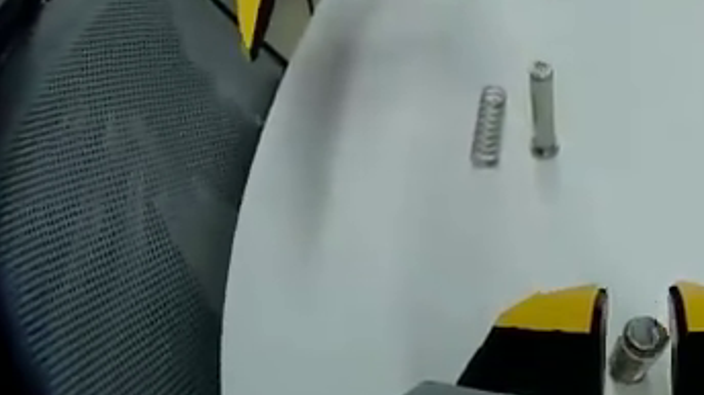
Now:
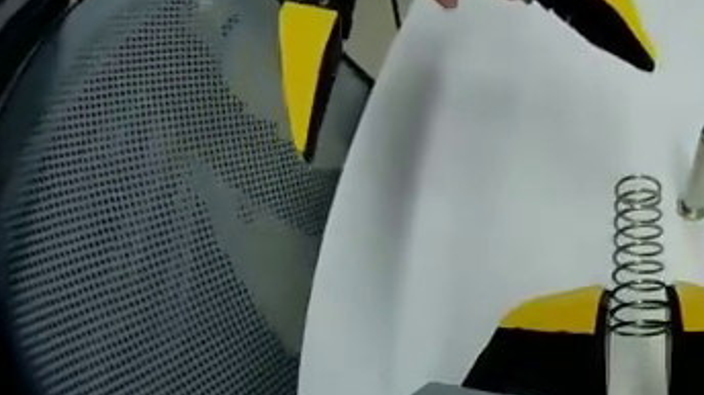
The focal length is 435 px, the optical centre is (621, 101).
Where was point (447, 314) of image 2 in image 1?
[336, 248]
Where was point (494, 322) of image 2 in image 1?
[373, 251]
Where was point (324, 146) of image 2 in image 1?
[245, 122]
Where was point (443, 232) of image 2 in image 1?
[336, 181]
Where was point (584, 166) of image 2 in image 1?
[454, 120]
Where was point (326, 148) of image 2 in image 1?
[247, 124]
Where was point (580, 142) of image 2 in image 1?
[453, 100]
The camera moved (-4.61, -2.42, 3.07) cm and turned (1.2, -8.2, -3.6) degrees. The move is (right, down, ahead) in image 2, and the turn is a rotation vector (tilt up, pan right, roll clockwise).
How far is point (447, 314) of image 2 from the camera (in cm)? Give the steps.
In image 1: (336, 248)
Lens distortion: too large to triangulate
Estimated depth ≈ 16.6 cm
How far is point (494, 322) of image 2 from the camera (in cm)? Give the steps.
In image 1: (373, 251)
Lens distortion: too large to triangulate
Estimated depth ≈ 16.6 cm
